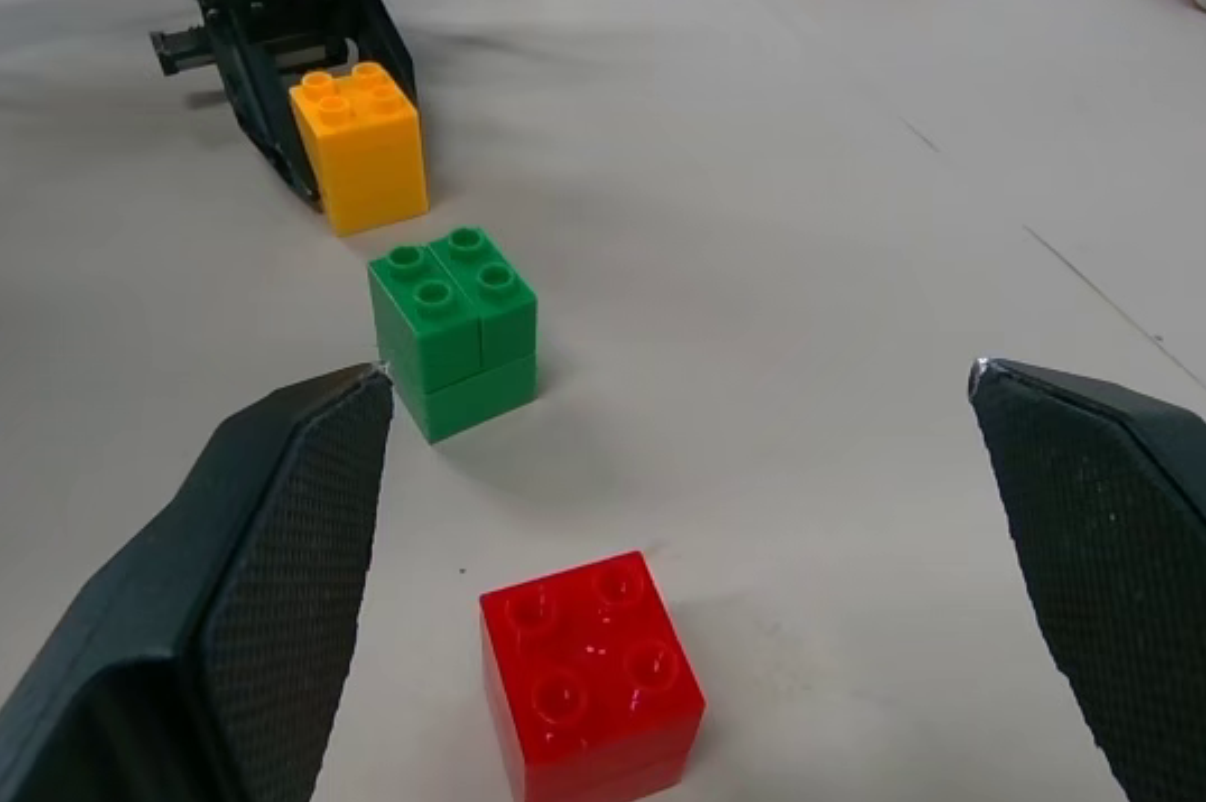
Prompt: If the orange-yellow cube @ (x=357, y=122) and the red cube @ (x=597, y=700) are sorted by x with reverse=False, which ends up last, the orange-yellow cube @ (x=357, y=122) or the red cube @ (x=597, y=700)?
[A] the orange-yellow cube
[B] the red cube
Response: [B]

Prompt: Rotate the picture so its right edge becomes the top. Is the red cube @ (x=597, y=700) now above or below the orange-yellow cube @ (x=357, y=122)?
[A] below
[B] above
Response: [B]

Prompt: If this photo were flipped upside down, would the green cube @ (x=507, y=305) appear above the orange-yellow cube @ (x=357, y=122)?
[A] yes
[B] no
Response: [A]

